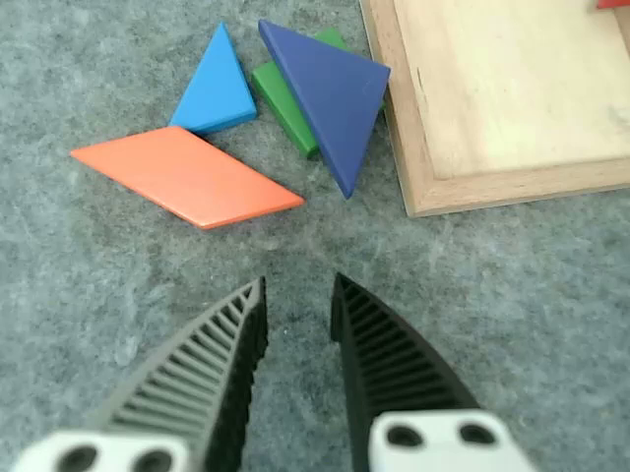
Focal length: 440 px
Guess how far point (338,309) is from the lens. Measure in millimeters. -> 121 mm
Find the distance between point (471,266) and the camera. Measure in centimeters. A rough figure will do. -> 15 cm
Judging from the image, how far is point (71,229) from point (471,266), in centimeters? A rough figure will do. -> 13 cm
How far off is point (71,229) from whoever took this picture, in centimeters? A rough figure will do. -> 14 cm
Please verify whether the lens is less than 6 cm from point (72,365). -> no
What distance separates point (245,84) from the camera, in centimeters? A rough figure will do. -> 15 cm
